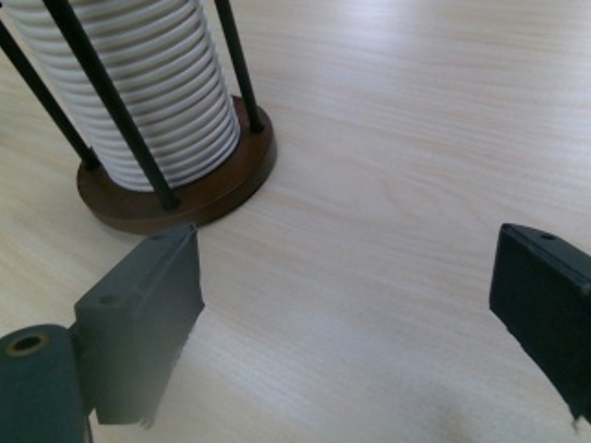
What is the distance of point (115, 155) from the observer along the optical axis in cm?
18.4

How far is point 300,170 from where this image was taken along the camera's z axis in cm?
21.0

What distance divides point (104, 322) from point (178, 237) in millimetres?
28

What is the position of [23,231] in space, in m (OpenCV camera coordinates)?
(-0.140, 0.005, 0.211)

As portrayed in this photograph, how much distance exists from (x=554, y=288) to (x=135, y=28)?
0.15m

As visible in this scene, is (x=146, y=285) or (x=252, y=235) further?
(x=252, y=235)

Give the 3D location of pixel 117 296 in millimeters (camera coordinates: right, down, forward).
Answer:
(-29, 12, 67)

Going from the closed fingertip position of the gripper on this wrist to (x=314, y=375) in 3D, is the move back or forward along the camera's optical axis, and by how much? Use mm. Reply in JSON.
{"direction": "forward", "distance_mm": 29}

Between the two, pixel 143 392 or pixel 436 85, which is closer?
pixel 143 392

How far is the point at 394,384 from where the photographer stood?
135mm

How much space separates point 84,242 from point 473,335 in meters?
0.18

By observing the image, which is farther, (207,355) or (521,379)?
(207,355)

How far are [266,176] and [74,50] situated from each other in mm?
100

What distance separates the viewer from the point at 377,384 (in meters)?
0.14

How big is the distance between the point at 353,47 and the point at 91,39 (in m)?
0.19

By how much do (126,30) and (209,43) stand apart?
0.04 m

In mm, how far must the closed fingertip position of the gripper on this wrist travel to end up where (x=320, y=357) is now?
54

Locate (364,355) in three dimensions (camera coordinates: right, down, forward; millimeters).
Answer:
(25, 48, 144)

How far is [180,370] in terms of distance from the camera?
5.90 inches

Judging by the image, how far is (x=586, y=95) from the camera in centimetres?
21.8

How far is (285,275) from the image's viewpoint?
170mm

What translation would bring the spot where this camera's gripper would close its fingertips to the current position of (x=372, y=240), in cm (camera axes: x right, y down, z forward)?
(2.1, 0.2, 6.3)

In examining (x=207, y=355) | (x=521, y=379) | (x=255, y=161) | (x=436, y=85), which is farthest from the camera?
(x=436, y=85)

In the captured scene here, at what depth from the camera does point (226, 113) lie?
0.20 meters

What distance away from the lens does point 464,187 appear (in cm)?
18.7

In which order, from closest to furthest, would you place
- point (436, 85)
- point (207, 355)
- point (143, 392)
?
point (143, 392) < point (207, 355) < point (436, 85)

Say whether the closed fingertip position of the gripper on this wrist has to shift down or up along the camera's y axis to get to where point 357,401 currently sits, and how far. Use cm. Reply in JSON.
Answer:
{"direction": "down", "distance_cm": 5.4}
